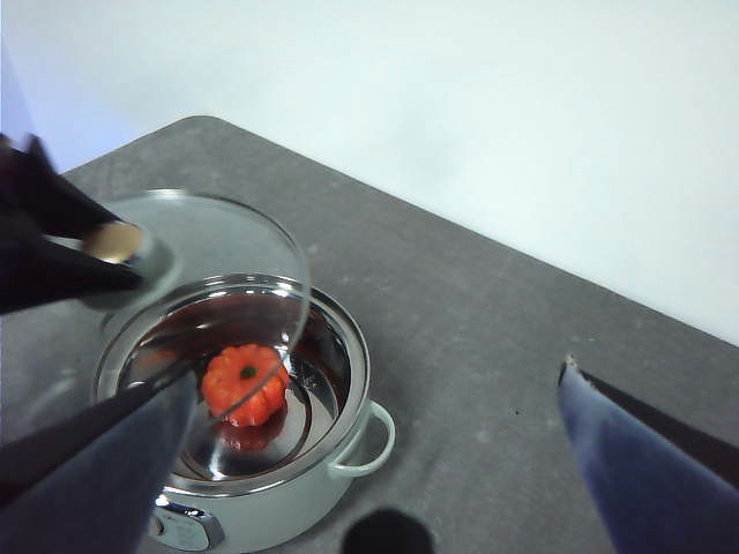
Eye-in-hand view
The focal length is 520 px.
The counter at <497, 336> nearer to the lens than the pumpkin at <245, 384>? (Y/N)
N
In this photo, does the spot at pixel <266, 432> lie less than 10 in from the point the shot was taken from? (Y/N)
N
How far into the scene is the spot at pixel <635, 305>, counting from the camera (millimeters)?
about 772 mm
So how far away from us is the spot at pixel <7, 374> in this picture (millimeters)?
about 590 mm
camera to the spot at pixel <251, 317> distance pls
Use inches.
about 22.0 in
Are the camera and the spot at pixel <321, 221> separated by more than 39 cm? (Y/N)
Y
